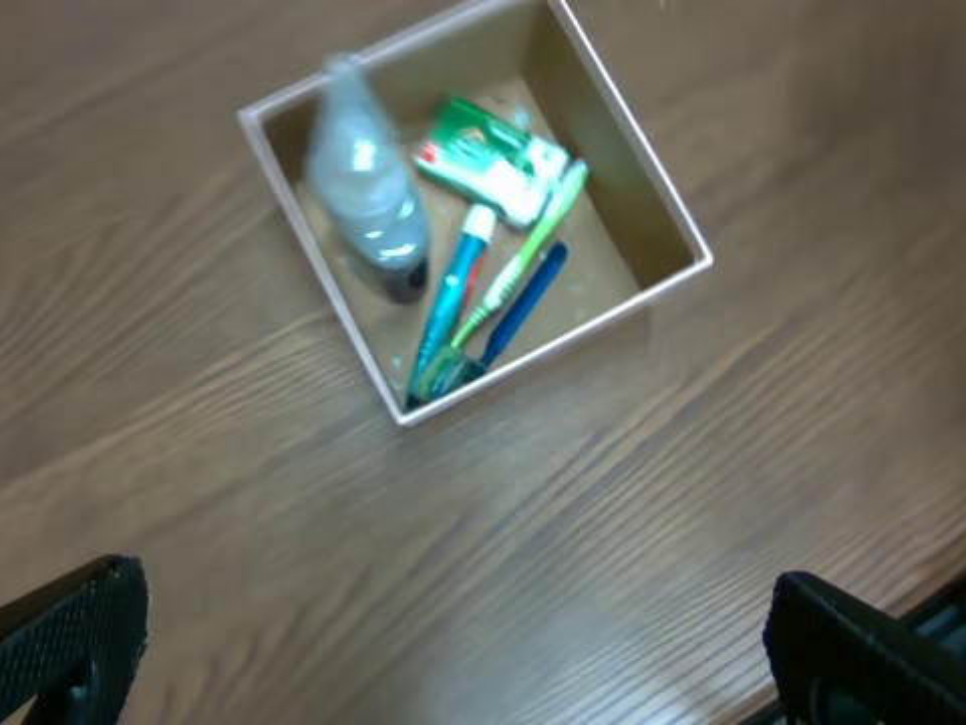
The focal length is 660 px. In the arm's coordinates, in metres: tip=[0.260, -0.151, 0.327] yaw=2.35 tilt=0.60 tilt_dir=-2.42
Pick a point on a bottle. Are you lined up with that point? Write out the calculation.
Bottle: at (363, 188)
Where the gripper would land, going straight down: (428, 487)
Offset right in the picture ≈ -0.034 m
Offset up in the picture ≈ 0.145 m
Picture right, in the arm's axes = (cos(yaw), sin(yaw)) = (cos(2.35), sin(2.35)) = (-0.703, 0.711)
Picture up, in the arm's axes = (-sin(yaw), cos(yaw)) = (-0.711, -0.703)
Move = offset right · picture right + offset up · picture up = -0.034 · (-0.703, 0.711) + 0.145 · (-0.711, -0.703) = (-0.079, -0.126) m
Goal = tip + move = (0.260, -0.151) + (-0.079, -0.126) = (0.181, -0.277) m
Length of the move = √((-0.079)² + (-0.126)²) = 0.149 m
Lined up (within 0.02 m)? 0.149 ≥ 0.02, so no
